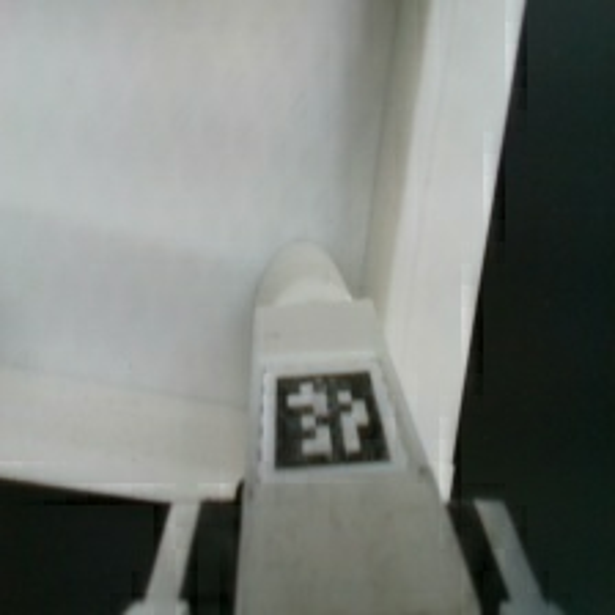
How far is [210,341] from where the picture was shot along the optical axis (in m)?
0.146

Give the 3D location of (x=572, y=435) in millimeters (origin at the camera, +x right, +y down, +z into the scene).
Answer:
(105, 30, 175)

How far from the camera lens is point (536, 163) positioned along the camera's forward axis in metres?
0.155

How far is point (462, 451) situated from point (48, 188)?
0.152 meters

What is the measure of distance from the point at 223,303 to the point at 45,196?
0.056m

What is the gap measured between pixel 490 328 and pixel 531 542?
5.8 centimetres

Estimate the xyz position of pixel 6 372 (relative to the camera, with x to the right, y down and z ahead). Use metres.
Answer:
(-0.094, 0.012, 0.134)

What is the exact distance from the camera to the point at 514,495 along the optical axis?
17.5 centimetres

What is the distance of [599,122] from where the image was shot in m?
0.157

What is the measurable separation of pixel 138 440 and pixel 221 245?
0.042 meters

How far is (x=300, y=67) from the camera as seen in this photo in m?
0.137

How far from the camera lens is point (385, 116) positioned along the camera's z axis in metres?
0.142

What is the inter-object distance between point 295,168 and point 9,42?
85 millimetres

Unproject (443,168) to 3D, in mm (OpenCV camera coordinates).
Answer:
(37, -21, 121)

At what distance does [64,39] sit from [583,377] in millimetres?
194

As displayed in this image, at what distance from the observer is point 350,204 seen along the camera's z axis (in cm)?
14.6

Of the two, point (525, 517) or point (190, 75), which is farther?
point (525, 517)

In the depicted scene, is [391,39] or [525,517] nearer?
[391,39]

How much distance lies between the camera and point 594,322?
0.555 ft

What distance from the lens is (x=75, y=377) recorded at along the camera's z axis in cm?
14.0

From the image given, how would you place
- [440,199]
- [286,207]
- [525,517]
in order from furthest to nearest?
1. [525,517]
2. [286,207]
3. [440,199]

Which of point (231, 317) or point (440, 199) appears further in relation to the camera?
point (231, 317)

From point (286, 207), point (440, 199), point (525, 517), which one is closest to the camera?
point (440, 199)
